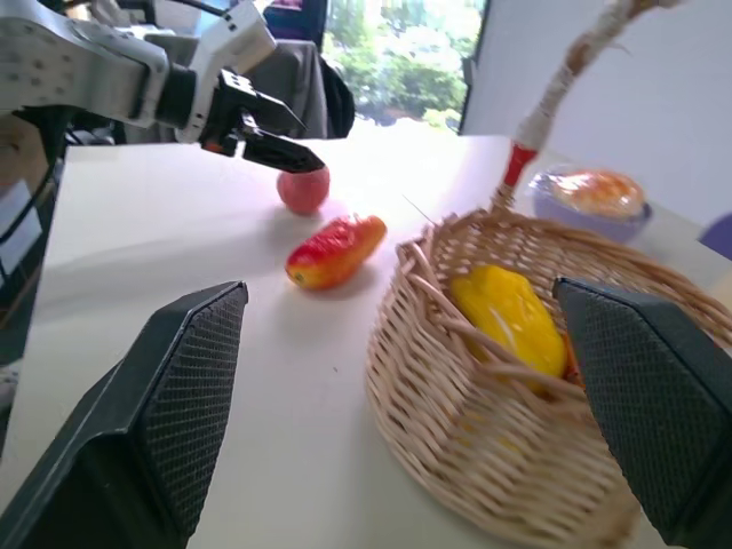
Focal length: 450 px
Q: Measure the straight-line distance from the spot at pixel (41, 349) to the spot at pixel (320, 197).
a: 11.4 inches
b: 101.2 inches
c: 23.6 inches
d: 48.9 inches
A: a
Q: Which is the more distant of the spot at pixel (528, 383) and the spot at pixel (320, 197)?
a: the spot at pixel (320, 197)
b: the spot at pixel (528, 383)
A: a
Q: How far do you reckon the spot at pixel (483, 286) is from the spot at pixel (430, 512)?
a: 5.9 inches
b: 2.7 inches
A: a
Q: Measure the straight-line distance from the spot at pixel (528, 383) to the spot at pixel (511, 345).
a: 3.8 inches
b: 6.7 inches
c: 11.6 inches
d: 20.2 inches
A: a
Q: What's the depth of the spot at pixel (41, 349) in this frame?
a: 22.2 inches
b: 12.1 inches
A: b
